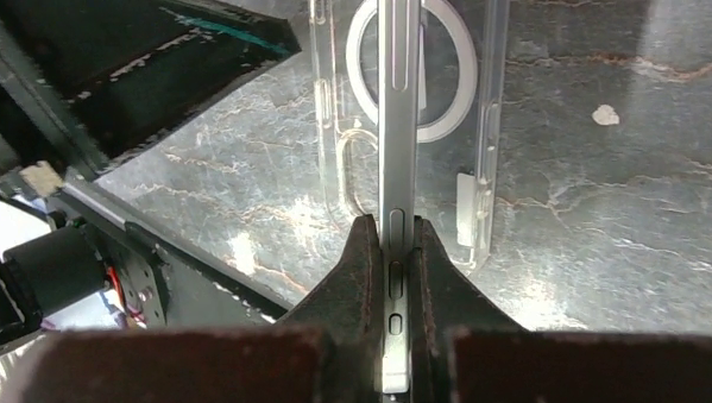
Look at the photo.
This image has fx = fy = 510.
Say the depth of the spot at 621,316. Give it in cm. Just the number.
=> 16.3
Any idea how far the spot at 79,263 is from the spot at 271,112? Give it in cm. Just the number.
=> 28.6
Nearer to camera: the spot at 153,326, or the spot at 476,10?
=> spot at 476,10
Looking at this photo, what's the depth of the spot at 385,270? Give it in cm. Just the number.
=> 10.9
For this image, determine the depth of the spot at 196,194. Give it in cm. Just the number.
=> 32.9
